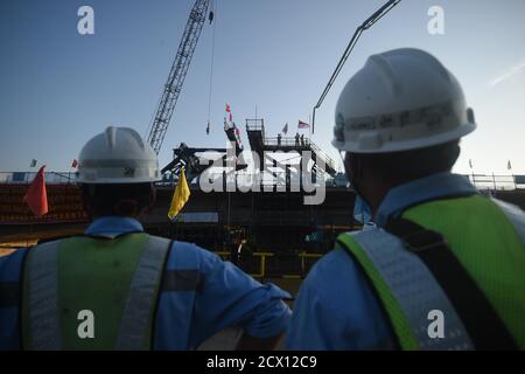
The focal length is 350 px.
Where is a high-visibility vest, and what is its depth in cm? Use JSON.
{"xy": [92, 292], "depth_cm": 87.6}
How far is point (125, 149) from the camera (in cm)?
116.7
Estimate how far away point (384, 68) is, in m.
0.838
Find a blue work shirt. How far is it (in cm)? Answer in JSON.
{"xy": [349, 288], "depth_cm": 61.9}
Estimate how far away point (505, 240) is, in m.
0.670
